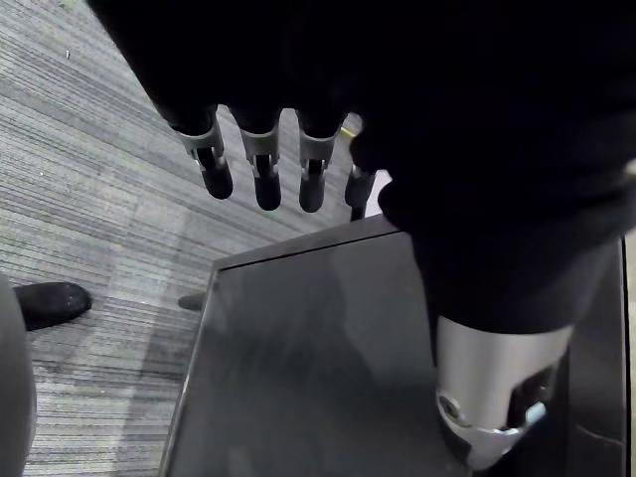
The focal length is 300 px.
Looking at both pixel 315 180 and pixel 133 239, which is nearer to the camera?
pixel 315 180

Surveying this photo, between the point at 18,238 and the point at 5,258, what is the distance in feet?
0.117

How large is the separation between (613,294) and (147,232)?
65.1 centimetres

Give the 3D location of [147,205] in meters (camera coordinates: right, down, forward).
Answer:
(-0.345, -0.082, 0.583)

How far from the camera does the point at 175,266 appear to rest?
1.980ft

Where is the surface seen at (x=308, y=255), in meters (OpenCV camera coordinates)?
(-0.014, 0.007, 0.244)

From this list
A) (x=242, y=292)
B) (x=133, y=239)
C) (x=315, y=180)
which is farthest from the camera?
(x=133, y=239)

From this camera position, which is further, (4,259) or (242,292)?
(4,259)

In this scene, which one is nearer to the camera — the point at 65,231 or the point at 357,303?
the point at 357,303

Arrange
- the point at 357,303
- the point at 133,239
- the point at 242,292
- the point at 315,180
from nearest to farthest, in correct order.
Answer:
the point at 315,180 → the point at 357,303 → the point at 242,292 → the point at 133,239

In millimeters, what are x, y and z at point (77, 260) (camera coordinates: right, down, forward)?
(-421, 23, 508)

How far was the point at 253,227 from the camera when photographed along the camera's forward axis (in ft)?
2.378

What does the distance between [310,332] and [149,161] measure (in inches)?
21.98

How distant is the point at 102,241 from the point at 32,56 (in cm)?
33.3

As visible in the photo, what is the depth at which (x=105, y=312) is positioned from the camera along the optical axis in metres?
0.526

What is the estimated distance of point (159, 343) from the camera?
1.882 ft

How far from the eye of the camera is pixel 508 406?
0.061m

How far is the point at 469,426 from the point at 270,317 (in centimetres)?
21.1

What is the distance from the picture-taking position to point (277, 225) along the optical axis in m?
0.769

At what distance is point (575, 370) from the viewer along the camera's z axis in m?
0.097

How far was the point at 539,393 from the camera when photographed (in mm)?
60

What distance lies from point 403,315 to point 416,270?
24 mm

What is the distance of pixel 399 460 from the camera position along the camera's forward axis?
134 millimetres
